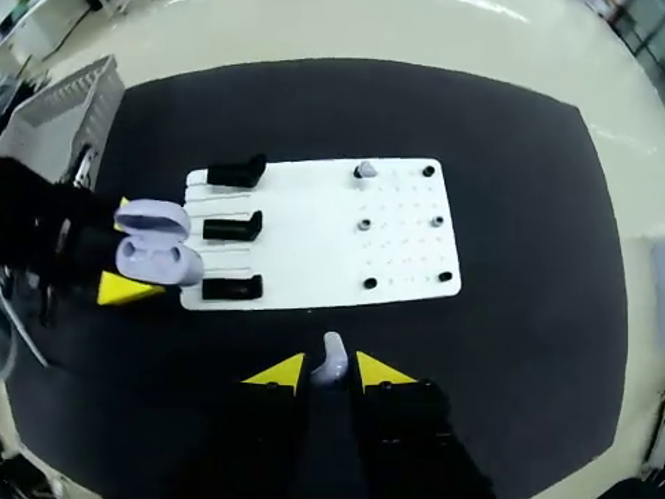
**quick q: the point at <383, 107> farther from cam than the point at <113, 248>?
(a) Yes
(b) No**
a

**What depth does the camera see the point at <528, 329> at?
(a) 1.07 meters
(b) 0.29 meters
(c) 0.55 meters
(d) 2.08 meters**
b

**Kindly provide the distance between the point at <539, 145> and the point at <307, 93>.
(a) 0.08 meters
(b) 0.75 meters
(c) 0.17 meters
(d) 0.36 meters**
d

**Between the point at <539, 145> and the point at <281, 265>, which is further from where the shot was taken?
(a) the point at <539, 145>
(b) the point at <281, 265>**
a

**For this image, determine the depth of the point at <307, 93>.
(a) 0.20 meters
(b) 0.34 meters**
b

